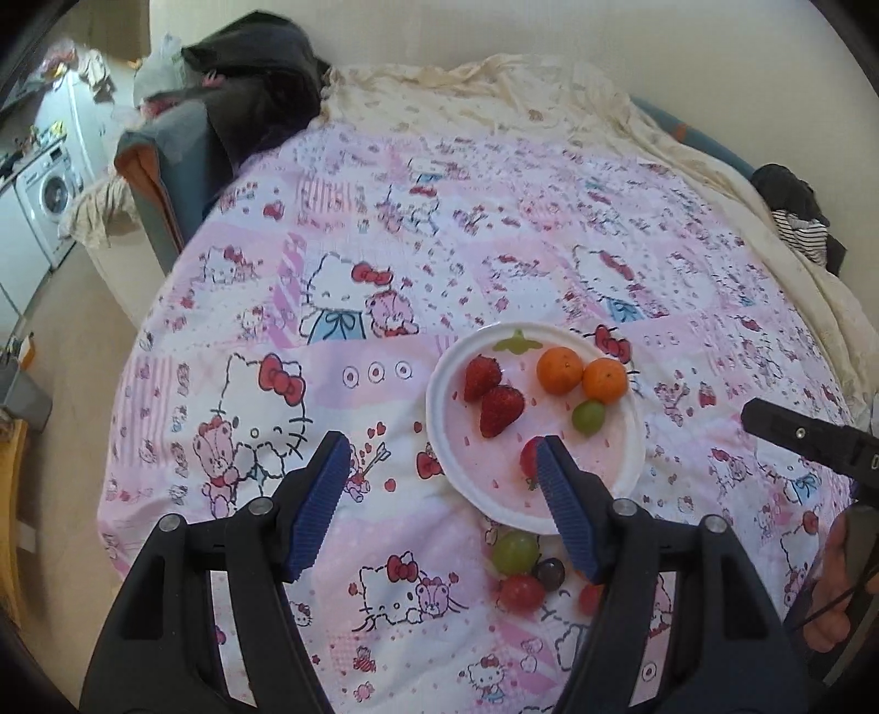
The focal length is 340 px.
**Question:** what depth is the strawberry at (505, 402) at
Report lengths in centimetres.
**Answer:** The depth is 26 centimetres.

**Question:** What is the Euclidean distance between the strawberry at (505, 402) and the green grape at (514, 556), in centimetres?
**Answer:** That's roughly 12 centimetres.

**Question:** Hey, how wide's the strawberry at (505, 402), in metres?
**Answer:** The strawberry at (505, 402): about 0.04 metres.

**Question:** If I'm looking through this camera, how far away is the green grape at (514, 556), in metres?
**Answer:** 0.19 metres, roughly.

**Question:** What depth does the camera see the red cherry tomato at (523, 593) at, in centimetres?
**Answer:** The camera is 18 centimetres from the red cherry tomato at (523, 593).

